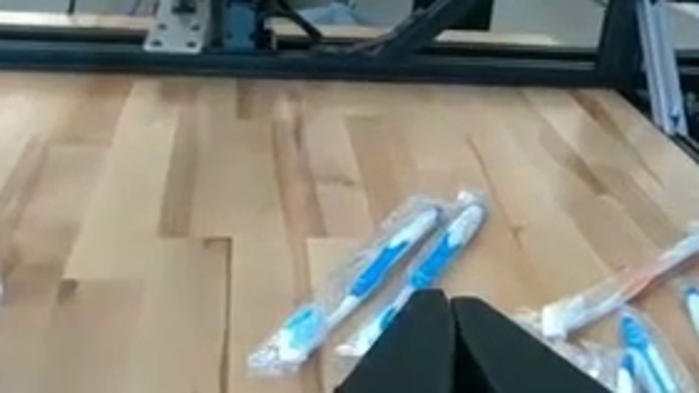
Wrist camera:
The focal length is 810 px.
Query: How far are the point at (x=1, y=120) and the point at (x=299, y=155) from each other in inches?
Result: 8.0
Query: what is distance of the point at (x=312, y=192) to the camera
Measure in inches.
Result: 20.0
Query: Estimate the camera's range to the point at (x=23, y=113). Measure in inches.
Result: 22.2
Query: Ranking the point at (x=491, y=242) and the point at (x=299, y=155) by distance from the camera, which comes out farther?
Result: point at (x=299, y=155)
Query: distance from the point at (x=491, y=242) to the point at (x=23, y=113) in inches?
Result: 13.1
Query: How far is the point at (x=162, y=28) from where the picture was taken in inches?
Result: 28.2
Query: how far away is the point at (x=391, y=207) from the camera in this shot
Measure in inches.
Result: 19.8
